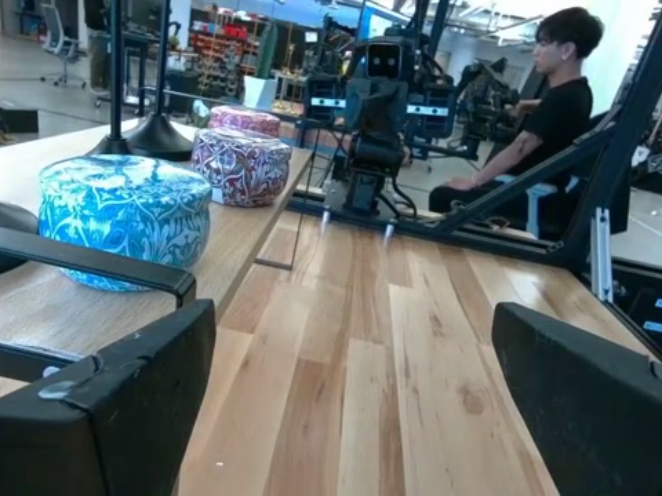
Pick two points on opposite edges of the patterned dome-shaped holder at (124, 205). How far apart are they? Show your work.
Physical span ≈ 6.4 cm
Edges: (40, 185), (208, 222)
Span in the image = sqrt((208 - 40)^2 + (222 - 185)^2) = 172 px
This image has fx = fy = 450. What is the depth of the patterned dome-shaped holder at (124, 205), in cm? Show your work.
Distance from the camera = focal length * physical span / span in the image = 450 * 6.4 / 172 = 16.7 cm
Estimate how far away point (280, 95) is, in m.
2.137
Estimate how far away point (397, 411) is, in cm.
36.3
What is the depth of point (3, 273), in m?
0.172
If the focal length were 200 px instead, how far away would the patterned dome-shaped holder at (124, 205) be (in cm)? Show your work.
Distance from the camera = focal length * physical span / span in the image = 200 * 6.4 / 172 = 7.4 cm
